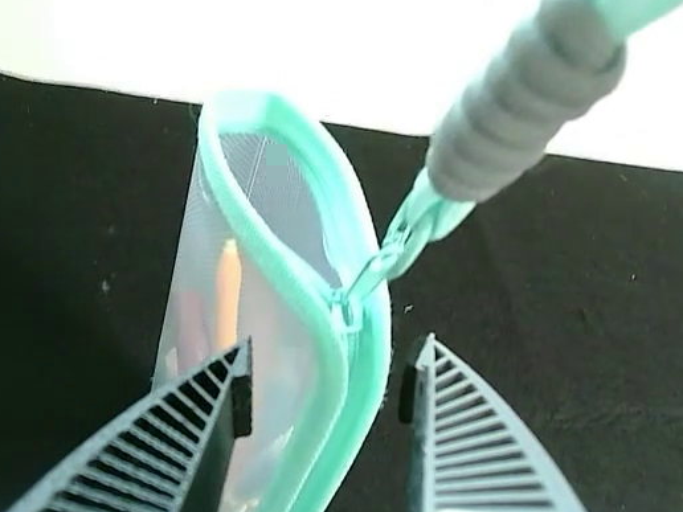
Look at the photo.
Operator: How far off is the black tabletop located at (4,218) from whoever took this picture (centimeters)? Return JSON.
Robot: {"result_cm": 35.8}
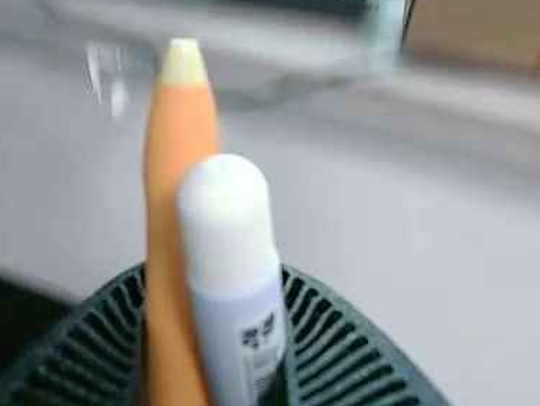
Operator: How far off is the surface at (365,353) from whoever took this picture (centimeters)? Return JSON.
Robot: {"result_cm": 10.0}
